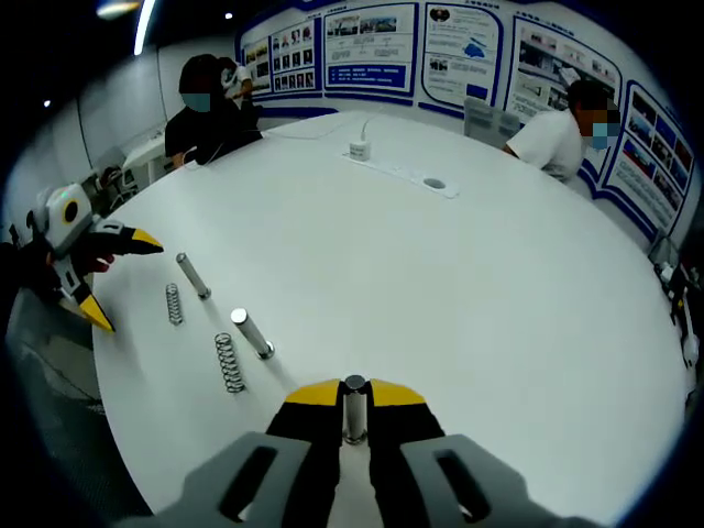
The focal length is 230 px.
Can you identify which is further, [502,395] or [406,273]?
[406,273]

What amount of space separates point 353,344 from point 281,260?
126 mm

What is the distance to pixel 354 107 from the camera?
206.2 centimetres

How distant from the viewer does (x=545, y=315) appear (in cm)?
19.7

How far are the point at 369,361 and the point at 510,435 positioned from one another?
0.140 metres

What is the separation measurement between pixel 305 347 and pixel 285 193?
0.863 feet

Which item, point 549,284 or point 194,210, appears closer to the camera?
point 549,284

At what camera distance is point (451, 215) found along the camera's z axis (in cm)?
31.4

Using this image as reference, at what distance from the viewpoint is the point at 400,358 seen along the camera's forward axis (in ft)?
0.574

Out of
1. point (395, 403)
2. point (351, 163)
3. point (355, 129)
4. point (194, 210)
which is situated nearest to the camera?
point (395, 403)

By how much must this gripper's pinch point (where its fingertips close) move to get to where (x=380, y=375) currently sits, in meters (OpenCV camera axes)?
(0.014, 0.017, 0.039)

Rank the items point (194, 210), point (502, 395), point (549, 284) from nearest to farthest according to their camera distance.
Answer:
point (502, 395)
point (549, 284)
point (194, 210)

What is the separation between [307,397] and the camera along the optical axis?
0.267 ft

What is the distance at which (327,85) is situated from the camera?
6.670 feet

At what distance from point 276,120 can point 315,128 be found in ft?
10.040

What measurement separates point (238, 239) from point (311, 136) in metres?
0.471

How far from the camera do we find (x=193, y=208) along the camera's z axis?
33.4 centimetres

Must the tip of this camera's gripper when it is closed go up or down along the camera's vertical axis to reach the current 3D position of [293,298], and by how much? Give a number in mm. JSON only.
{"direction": "up", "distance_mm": 37}

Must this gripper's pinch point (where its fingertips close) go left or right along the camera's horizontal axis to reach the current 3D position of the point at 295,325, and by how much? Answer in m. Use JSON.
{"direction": "left", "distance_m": 0.056}

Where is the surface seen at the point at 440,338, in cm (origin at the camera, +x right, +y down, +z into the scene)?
(7.3, 5.7, 18.6)

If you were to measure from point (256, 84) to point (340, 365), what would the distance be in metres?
4.309

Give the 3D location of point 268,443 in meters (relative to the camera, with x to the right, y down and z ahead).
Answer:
(-0.025, 0.049, 0.049)

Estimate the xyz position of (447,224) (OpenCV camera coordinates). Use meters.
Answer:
(0.125, -0.065, 0.296)

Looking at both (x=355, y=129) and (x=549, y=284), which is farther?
(x=355, y=129)

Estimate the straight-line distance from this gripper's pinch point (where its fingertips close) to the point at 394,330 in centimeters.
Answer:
7.3

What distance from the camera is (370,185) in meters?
0.364

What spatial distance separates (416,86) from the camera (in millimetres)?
1527
